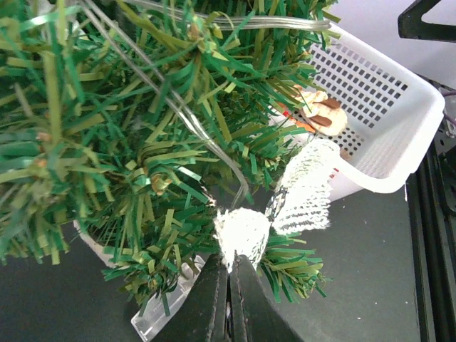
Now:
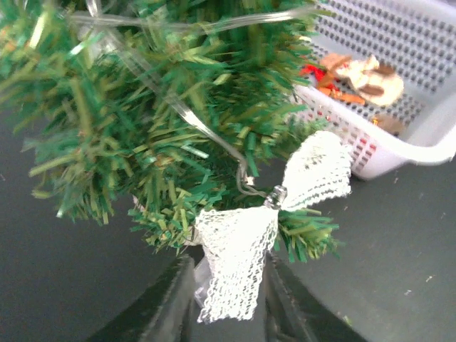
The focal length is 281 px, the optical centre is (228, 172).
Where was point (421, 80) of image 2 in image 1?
[361, 116]
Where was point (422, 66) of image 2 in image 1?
[361, 104]
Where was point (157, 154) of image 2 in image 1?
[154, 174]
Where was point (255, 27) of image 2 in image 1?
[265, 34]
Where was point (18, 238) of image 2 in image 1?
out of view
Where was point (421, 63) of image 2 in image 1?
[361, 102]
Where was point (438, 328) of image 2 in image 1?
out of view
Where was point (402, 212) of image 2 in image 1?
[350, 239]
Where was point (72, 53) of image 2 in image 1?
[33, 22]
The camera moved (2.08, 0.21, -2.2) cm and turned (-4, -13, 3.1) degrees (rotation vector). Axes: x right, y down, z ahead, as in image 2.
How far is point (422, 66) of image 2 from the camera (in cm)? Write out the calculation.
In image 1: (361, 104)
Lens distortion: small
Corrected for the turn = (361, 104) rotated by (4, 13, -3.1) degrees = (449, 60)
Parallax in x = 449 - 422 = 27 px
Pixels from centre = 449 - 228 = 221 px
Depth = (focal length * move right - pixels from centre * move ahead) / parallax = (281 * 2.08 - 221 * (-2.2)) / 27 = (584.48 - (-486.2)) / 27 = 1070.68 / 27 = 39.7 cm
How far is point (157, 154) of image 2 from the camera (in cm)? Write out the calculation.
In image 1: (154, 174)
Lens distortion: small
Corrected for the turn = (154, 174) rotated by (4, 13, -3.1) degrees = (219, 157)
Parallax in x = 219 - 157 = 62 px
Pixels from centre = 219 - 228 = -9 px
Depth = (focal length * move right - pixels from centre * move ahead) / parallax = (281 * 2.08 - (-9) * (-2.2)) / 62 = (584.48 - 19.8) / 62 = 564.68 / 62 = 9.1 cm
